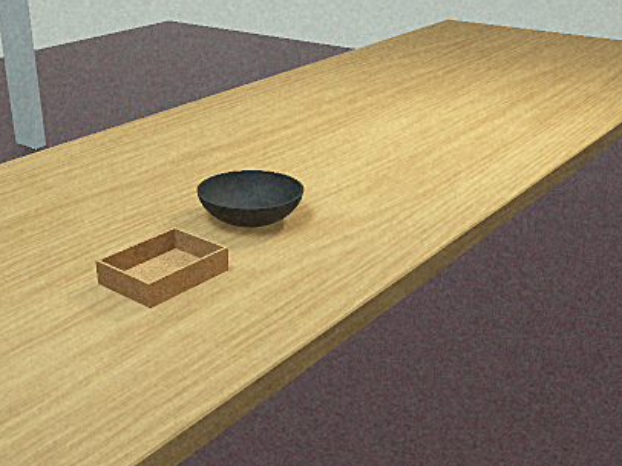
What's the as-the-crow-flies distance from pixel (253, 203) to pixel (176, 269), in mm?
185

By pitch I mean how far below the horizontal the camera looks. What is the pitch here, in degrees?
24

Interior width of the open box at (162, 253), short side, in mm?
71

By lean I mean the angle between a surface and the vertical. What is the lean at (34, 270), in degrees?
90

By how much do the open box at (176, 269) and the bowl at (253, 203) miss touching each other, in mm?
54

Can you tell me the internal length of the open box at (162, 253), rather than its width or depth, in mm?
100

